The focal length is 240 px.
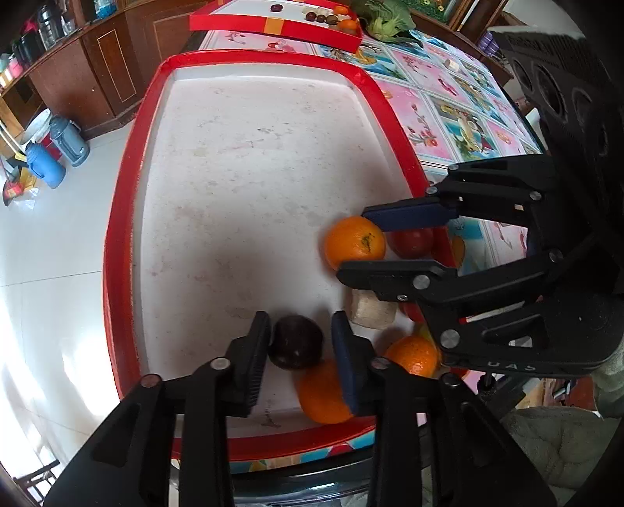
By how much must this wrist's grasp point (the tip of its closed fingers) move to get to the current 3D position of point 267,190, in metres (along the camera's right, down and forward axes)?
(-0.021, -0.077, 0.022)

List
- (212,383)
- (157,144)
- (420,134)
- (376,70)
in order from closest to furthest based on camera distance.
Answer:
(212,383)
(157,144)
(420,134)
(376,70)

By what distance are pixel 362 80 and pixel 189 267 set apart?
9.47 inches

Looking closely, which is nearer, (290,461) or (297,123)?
(290,461)

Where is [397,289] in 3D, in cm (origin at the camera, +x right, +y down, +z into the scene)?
(4.2, 1.5, 9.9)

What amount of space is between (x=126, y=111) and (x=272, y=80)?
4.599ft

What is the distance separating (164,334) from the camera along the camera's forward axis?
0.371 ft

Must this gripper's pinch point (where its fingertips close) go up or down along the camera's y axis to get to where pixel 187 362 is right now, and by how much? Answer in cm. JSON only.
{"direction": "down", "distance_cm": 2.4}

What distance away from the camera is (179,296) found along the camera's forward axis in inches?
4.79

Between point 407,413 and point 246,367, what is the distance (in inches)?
2.12

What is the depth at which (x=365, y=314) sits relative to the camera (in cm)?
12.0

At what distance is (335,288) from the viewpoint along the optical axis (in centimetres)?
14.3

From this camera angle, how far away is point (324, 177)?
0.165m

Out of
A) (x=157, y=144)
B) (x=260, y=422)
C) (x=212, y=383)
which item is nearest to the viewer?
(x=212, y=383)

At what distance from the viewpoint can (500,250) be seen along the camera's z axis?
0.191m

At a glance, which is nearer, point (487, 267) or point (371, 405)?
point (371, 405)

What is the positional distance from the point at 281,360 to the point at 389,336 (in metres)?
0.075

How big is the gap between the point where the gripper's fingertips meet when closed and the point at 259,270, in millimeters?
35

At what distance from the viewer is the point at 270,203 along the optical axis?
15.0 centimetres

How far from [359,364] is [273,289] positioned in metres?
0.071

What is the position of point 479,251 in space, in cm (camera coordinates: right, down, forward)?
(17.1, -0.4, 18.4)

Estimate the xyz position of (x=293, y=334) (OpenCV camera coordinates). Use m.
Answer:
(-0.003, 0.035, 0.104)

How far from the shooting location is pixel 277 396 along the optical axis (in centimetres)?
11.7

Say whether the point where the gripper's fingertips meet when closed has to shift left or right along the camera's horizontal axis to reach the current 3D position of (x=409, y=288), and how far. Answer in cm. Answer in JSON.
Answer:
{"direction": "right", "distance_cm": 4.7}

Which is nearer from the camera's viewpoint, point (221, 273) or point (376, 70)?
point (221, 273)

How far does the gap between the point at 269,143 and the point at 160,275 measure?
11.9cm

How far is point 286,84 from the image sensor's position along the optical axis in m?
0.192
